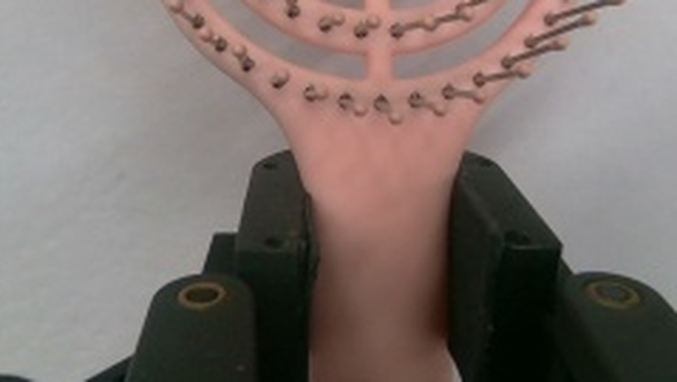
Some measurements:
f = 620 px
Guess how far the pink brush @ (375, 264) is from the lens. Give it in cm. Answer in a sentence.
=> Relative to the camera, the pink brush @ (375, 264) sits at a depth of 8.2 cm.
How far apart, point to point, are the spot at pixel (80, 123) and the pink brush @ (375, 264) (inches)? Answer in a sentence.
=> Measured point to point, the spot at pixel (80, 123) and the pink brush @ (375, 264) are 3.5 in apart.
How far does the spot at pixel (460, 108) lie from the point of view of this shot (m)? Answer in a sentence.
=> Along the camera's viewing axis, the spot at pixel (460, 108) is 0.079 m out.
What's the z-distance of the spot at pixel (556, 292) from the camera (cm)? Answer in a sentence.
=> In camera coordinates, the spot at pixel (556, 292) has a depth of 7.4 cm.
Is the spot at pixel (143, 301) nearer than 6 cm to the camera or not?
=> No
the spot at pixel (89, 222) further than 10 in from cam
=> No
